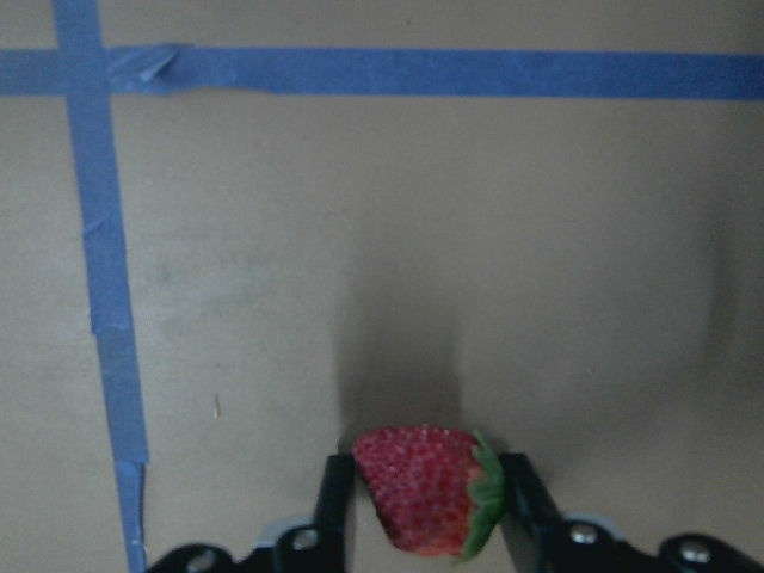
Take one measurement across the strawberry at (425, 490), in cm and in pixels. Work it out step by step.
Physical size ≈ 3.3 cm
Opposite edges: (367, 482), (503, 501)
Size in the image = √((503 - 367)² + (501 - 482)²) = 137 px
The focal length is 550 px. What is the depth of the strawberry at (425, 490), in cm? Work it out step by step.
Depth = focal length × physical size / size in the image = 550 × 3.3 / 137 = 13.2 cm
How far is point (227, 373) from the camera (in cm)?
14.8
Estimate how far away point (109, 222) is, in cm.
13.6
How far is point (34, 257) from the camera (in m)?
0.139
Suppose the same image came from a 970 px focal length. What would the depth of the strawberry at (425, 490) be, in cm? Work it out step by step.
Depth = focal length × physical size / size in the image = 970 × 3.3 / 137 = 23.4 cm
